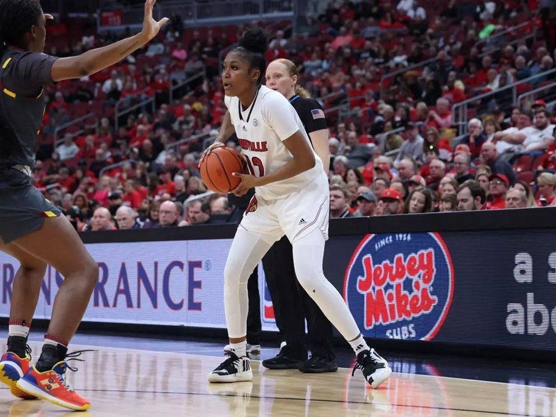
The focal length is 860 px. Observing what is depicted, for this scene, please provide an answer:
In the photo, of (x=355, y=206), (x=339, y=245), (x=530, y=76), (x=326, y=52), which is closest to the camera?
(x=339, y=245)

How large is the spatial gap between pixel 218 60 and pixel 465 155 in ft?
44.8

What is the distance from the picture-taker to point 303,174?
5025mm

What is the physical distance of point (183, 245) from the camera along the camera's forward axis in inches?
333

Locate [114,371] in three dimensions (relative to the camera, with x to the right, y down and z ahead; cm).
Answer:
(-105, 105, 555)

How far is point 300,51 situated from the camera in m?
21.2

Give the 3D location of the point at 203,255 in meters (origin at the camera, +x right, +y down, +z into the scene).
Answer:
(-0.72, 0.45, 8.27)

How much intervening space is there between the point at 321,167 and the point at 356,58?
1434 cm

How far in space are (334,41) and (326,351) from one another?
15.6m

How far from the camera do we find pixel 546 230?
6.16m

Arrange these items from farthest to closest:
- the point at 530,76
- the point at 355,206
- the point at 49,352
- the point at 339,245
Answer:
the point at 530,76
the point at 355,206
the point at 339,245
the point at 49,352

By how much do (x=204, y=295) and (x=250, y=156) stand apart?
3448 mm

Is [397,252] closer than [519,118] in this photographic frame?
Yes

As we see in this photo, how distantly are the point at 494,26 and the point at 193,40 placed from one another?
1008 cm

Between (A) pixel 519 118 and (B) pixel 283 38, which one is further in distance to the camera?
(B) pixel 283 38

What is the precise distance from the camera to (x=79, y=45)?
26147mm

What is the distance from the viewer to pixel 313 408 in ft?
13.3

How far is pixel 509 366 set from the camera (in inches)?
238

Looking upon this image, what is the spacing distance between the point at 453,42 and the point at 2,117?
1444 cm

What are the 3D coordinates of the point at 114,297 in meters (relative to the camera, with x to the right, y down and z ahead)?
(-1.75, 0.96, 9.23)

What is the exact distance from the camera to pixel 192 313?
842 centimetres

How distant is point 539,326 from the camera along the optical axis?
6135 millimetres

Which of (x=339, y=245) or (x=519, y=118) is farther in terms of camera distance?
(x=519, y=118)
